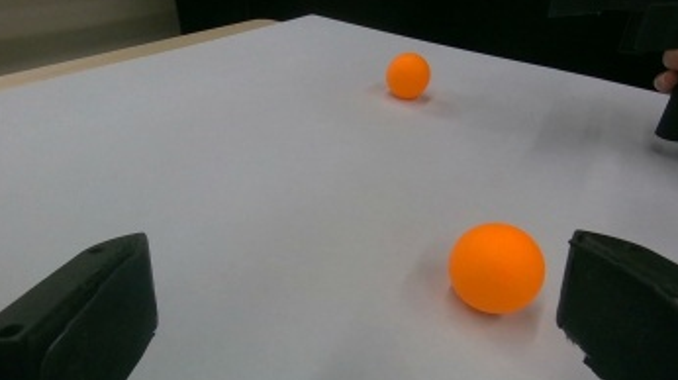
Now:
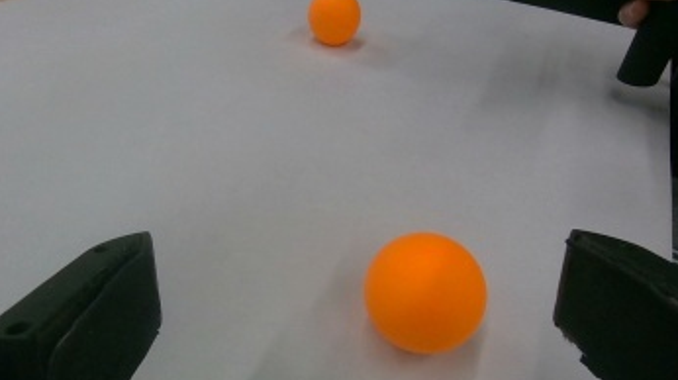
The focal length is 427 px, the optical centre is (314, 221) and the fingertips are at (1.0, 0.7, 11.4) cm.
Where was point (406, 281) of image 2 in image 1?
[483, 256]
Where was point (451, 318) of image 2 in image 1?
[519, 285]
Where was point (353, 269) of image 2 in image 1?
[433, 257]
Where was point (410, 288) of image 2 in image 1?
[487, 259]
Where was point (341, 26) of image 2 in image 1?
[414, 83]
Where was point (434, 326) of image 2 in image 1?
[505, 287]
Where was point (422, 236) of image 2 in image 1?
[495, 224]
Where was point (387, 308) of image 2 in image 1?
[467, 277]
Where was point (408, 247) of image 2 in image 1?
[484, 232]
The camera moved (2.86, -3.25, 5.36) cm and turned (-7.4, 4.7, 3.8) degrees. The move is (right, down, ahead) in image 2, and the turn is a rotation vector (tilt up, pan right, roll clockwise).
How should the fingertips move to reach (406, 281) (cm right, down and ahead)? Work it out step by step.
Match in image 1: (483, 256)
Lens distortion: small
Without the rotation = (483, 256) rotated by (7.4, -4.7, -3.8) degrees = (444, 191)
Shift in y = 191 - 281 = -90 px
Pixels from centre = 191 - 221 = -30 px
Depth = (focal length × move down - pixels from centre × move ahead) / shift = (427 × (-3.25) - (-30) × 5.36) / (-90) = (-1387.75 - (-160.8)) / (-90) = -1226.95 / (-90) = 13.6 cm
Right of the camera = (x - centre x) × depth / focal length = (406 - 314) × 13.6 / 427 = 2.9 cm
Down from the camera = (y - centre y) × depth / focal length = (281 - 221) × 13.6 / 427 = 1.9 cm
From the fingertips = (right, down, depth) - fingertips = (2.9, 1.9, 13.6) - (1.0, 0.7, 11.4) = (1.9, 1.2, 2.2) cm
Would closing now pinch that exact spot? no
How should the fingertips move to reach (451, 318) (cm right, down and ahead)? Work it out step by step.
Match in image 1: (519, 285)
Lens distortion: small
Without the rotation = (519, 285) rotated by (7.4, -4.7, -3.8) degrees = (478, 216)
Shift in y = 216 - 318 = -102 px
Pixels from centre = 216 - 221 = -5 px
Depth = (focal length × move down - pixels from centre × move ahead) / shift = (427 × (-3.25) - (-5) × 5.36) / (-102) = (-1387.75 - (-26.8)) / (-102) = -1360.95 / (-102) = 13.3 cm
Right of the camera = (x - centre x) × depth / focal length = (451 - 314) × 13.3 / 427 = 4.3 cm
Down from the camera = (y - centre y) × depth / focal length = (318 - 221) × 13.3 / 427 = 3.0 cm
From the fingertips = (right, down, depth) - fingertips = (4.3, 3.0, 13.3) - (1.0, 0.7, 11.4) = (3.3, 2.3, 1.9) cm
Would closing now pinch that exact spot? no
